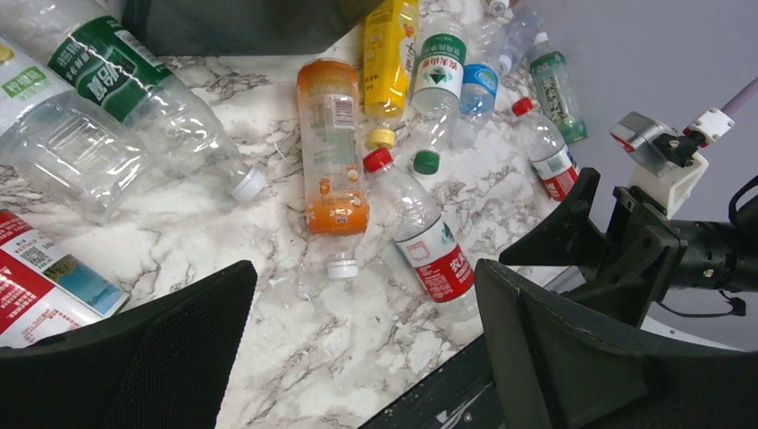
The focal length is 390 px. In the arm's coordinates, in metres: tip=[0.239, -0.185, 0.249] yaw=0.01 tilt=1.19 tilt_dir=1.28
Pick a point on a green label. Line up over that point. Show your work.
Green label: at (101, 60)
Where the gripper would land: (206, 287)
Gap right in the image ≈ -0.096 m
Gap up in the image ≈ 0.152 m
Image right, in the arm's axes = (cos(yaw), sin(yaw)) = (cos(0.01), sin(0.01)) = (1.000, 0.010)
Image up, in the arm's axes = (-sin(yaw), cos(yaw)) = (-0.010, 1.000)
Move = gap right · image right + gap up · image up = -0.096 · (1.000, 0.010) + 0.152 · (-0.010, 1.000) = (-0.098, 0.151) m
Target = tip + move = (0.239, -0.185) + (-0.098, 0.151) = (0.141, -0.034) m
Length of the move = √((-0.098)² + 0.151²) = 0.180 m
Already lined up (within 0.02 m)? 0.180 ≥ 0.02, so no
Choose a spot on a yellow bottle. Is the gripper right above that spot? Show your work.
Yellow bottle: at (393, 20)
Where the gripper would land: (206, 287)
Gap right in the image ≈ 0.166 m
Gap up in the image ≈ 0.311 m
Image right, in the arm's axes = (cos(yaw), sin(yaw)) = (cos(0.01), sin(0.01)) = (1.000, 0.010)
Image up, in the arm's axes = (-sin(yaw), cos(yaw)) = (-0.010, 1.000)
Move = gap right · image right + gap up · image up = 0.166 · (1.000, 0.010) + 0.311 · (-0.010, 1.000) = (0.163, 0.313) m
Target = tip + move = (0.239, -0.185) + (0.163, 0.313) = (0.402, 0.128) m
Length of the move = √(0.163² + 0.313²) = 0.353 m
Lined up (within 0.02 m)? 0.353 ≥ 0.02, so no
